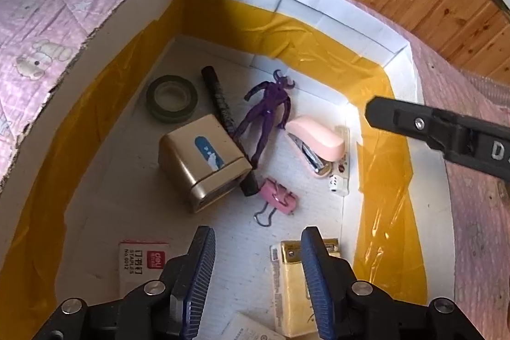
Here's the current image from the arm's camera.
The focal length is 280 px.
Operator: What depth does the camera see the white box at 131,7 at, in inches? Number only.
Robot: 5.4
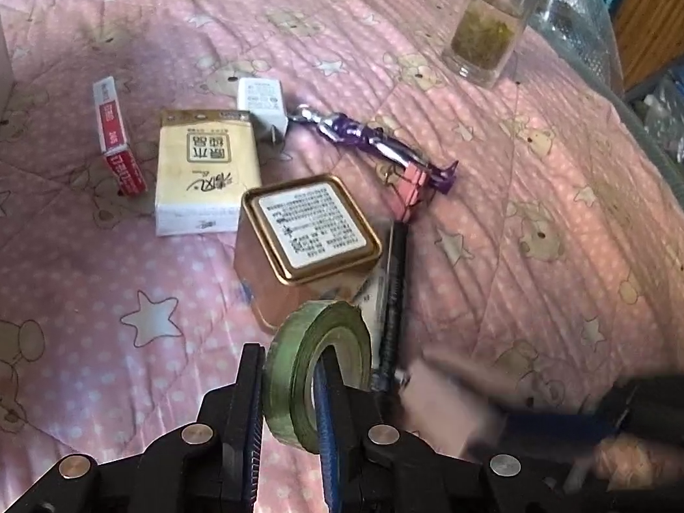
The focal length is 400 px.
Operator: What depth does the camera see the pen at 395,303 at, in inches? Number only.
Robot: 7.5
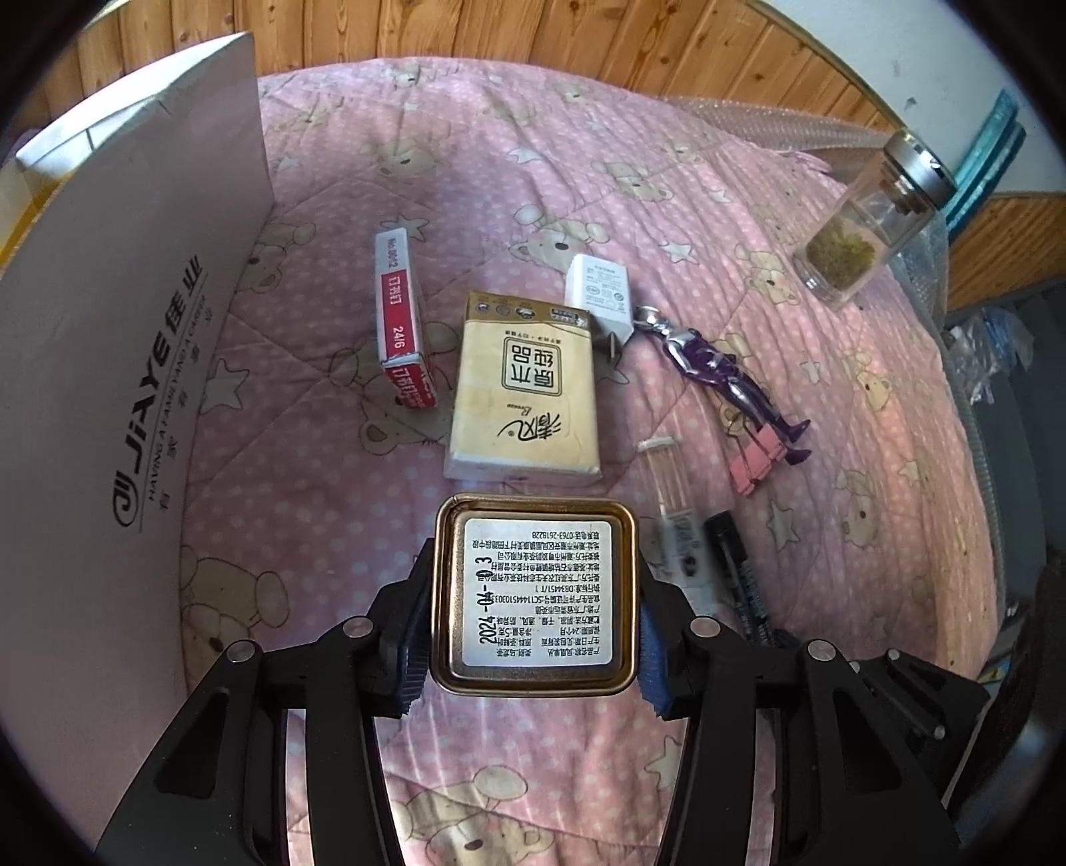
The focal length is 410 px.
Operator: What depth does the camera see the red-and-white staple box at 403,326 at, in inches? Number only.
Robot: 5.2
